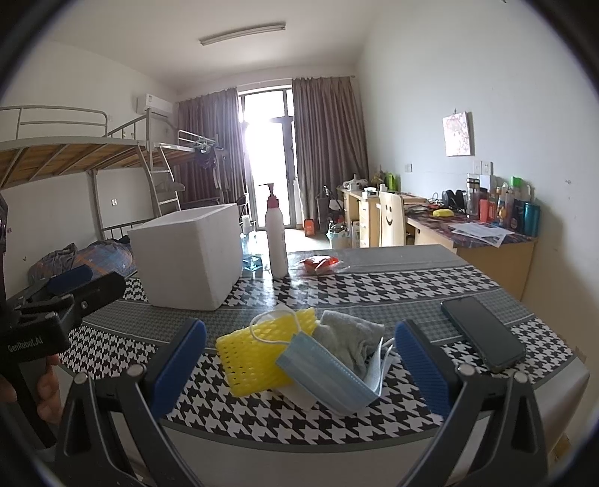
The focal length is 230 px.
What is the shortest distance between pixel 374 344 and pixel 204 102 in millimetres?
4555

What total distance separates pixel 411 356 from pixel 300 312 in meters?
0.166

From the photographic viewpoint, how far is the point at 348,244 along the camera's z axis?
2719mm

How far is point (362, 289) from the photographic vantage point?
41.5 centimetres

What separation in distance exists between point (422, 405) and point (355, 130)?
158.95 inches

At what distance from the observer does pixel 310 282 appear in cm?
46.0

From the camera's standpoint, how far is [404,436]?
0.141m

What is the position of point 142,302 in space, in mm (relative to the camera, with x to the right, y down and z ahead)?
(-339, 101, 404)

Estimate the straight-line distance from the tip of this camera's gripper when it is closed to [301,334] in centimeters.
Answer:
7.4

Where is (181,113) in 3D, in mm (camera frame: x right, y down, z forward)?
(-2232, -2674, 3300)

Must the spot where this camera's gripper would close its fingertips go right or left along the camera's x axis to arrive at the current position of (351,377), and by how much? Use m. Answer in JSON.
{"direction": "right", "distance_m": 0.042}

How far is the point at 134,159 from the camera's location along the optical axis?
2033 millimetres

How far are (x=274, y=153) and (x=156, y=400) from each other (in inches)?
163.79

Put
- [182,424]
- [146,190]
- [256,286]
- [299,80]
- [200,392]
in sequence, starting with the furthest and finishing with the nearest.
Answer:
[299,80], [146,190], [256,286], [200,392], [182,424]

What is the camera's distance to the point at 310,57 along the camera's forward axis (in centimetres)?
278.6

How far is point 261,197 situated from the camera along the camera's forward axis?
4.000 metres

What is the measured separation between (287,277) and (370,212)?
153.7 cm

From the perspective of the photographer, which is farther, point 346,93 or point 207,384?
point 346,93

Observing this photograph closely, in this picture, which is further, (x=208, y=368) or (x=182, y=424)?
(x=208, y=368)

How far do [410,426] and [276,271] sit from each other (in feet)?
1.266

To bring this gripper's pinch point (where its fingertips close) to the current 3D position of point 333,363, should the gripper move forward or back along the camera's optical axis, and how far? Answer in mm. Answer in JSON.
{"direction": "forward", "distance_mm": 51}

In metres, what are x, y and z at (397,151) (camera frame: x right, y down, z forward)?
(1.111, -1.185, 2.261)

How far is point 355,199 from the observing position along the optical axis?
2.650 metres

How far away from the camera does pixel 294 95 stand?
10.637 feet

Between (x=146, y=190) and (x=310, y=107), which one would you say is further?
(x=310, y=107)

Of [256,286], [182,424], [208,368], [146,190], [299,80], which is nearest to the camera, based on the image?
[182,424]

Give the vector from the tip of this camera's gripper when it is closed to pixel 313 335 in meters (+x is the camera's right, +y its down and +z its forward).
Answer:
(0.012, 0.045, 0.095)
